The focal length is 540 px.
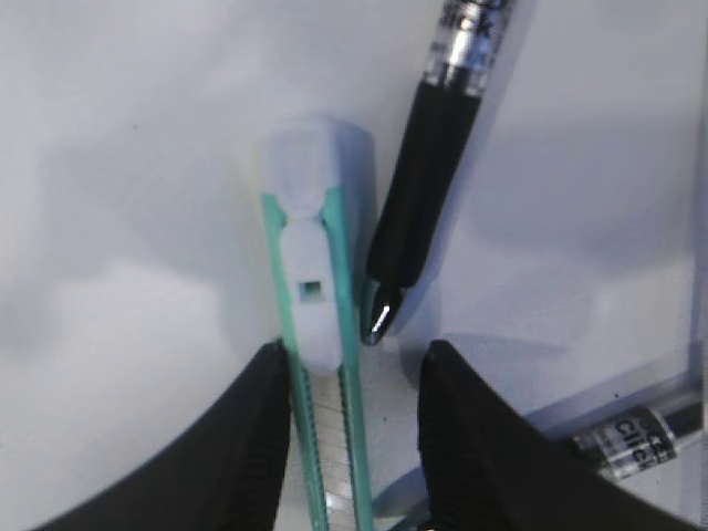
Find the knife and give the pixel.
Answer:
(316,365)

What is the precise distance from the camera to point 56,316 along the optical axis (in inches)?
4.76

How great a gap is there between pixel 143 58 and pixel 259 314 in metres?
0.057

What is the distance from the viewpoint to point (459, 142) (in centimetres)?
10.1

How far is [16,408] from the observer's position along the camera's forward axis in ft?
0.422

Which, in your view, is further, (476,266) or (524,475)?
(476,266)

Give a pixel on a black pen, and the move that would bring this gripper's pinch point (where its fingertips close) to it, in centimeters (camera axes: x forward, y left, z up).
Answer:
(427,189), offset (-1.9, -1.5, 3.6)

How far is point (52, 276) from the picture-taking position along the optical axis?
0.386ft

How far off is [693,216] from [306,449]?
3.82 inches

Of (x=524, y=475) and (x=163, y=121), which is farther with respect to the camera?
(x=163, y=121)

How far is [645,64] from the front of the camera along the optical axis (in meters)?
0.104

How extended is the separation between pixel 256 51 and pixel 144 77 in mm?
22

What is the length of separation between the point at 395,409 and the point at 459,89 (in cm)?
7.5

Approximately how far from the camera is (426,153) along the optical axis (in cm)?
10.0

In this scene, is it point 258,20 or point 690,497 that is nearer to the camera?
point 258,20

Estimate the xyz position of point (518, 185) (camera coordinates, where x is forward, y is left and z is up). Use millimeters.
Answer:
(112, -33, 12)

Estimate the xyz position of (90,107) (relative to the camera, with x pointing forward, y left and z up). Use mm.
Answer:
(106, 52, 27)

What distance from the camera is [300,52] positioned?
0.103 meters

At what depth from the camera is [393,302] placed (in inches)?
4.44
